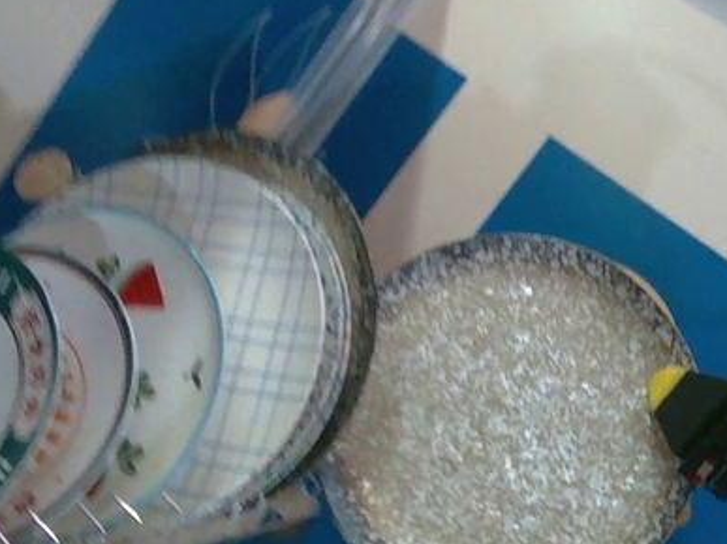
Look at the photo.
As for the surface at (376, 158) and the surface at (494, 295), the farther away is the surface at (376, 158).
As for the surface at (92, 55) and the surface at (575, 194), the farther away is the surface at (575, 194).
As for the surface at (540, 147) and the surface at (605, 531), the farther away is the surface at (540, 147).
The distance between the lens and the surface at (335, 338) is 467 mm.
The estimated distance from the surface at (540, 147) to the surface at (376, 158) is 181 mm.
